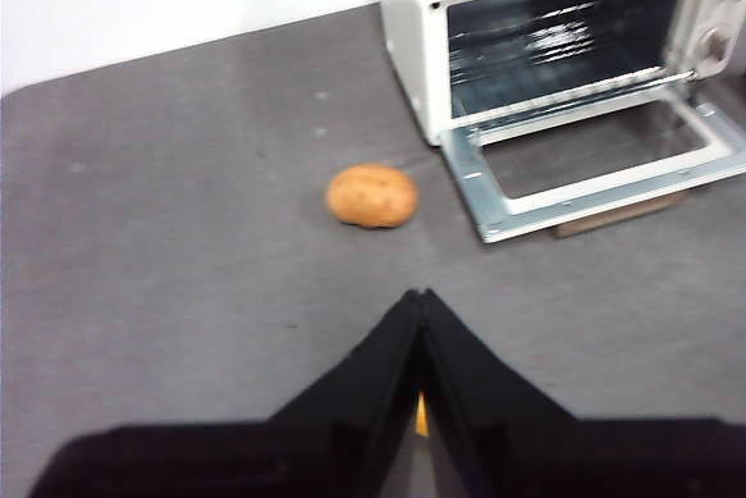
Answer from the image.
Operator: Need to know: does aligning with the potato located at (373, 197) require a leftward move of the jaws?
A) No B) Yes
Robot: B) Yes
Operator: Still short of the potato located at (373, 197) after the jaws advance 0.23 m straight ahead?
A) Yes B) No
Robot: A) Yes
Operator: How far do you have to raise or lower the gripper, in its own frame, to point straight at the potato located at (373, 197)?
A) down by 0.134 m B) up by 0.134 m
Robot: A) down by 0.134 m
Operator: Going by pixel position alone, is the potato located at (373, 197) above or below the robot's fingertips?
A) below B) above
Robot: B) above
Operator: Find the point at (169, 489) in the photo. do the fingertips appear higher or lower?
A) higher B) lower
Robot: A) higher
